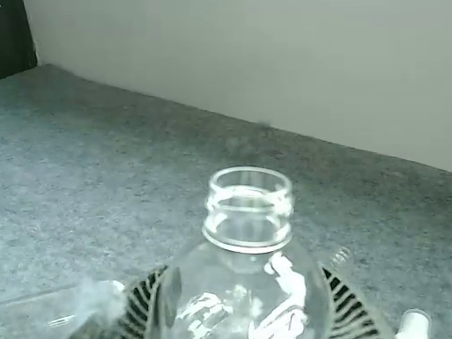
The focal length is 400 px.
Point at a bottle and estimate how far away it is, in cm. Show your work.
Position in the image: (246, 310)
Opposite edges: (161, 286), (327, 289)
Size in the image = sqrt((327 - 161)^2 + (289 - 286)^2) = 166 px
True size: about 4.4 cm
Depth = focal length * true size / size in the image = 400 * 4.4 / 166 = 10.6 cm
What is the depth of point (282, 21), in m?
0.449
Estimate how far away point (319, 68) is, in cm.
45.2
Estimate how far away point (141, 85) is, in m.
0.614
